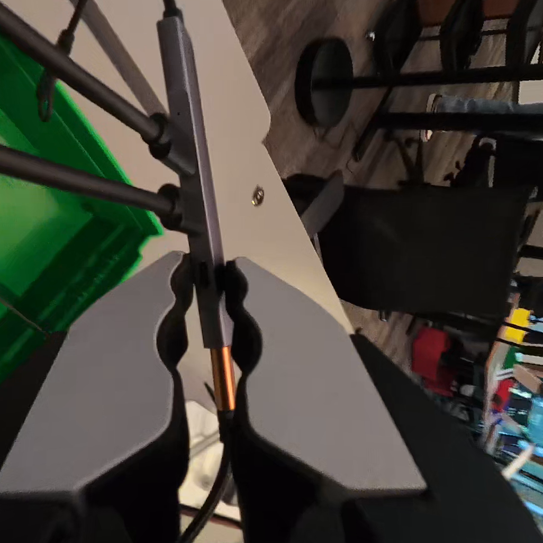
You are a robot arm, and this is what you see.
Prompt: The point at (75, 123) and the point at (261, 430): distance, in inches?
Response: 13 inches

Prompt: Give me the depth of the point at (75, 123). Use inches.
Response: 13 inches

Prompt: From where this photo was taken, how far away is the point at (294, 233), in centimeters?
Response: 88 centimeters

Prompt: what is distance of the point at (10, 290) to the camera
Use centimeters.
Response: 39 centimeters

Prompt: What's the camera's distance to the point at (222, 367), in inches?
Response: 5 inches

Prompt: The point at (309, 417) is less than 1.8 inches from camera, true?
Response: no

